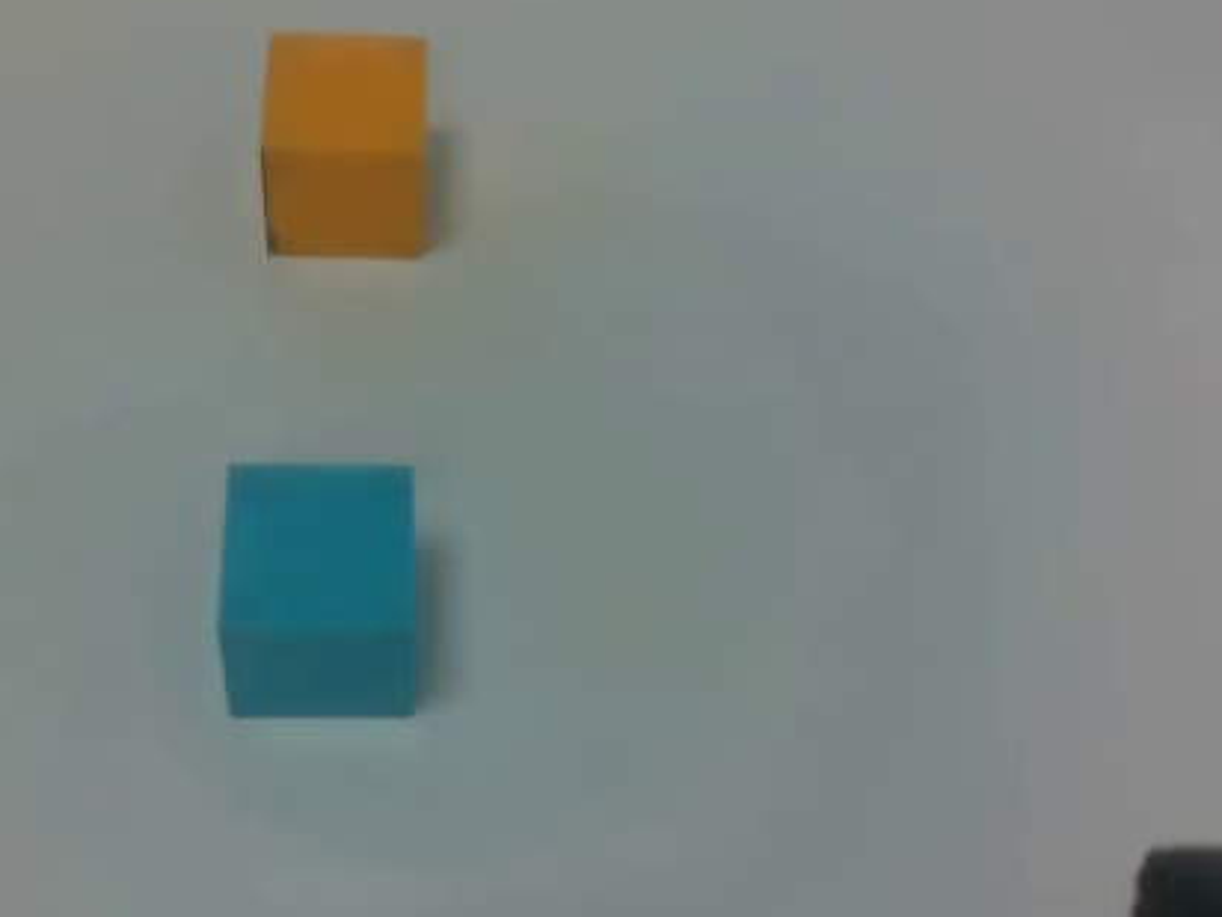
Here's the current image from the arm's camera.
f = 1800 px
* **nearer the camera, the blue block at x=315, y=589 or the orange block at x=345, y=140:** the blue block
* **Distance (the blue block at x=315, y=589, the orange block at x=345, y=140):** 13.4 cm
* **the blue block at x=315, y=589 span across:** 4.1 cm
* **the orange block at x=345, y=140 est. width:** 4.2 cm
